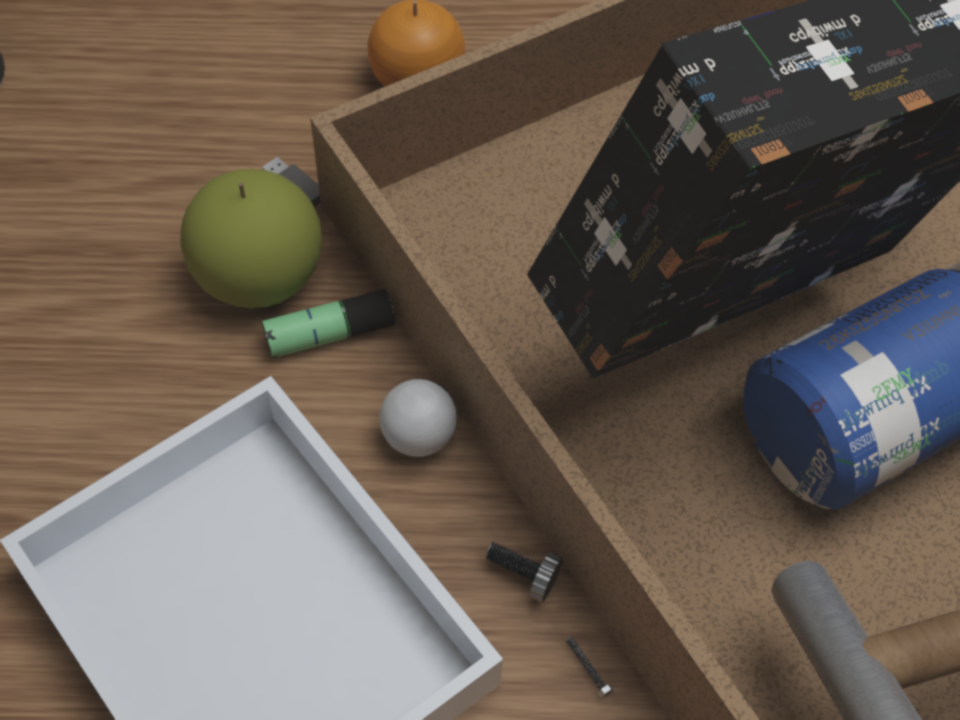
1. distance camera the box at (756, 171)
0.506 m or so.
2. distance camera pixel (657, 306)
0.590 m or so.
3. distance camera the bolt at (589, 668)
0.650 m or so.
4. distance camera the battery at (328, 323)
0.740 m or so.
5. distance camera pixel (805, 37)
0.543 m or so.
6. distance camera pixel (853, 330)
0.667 m or so.
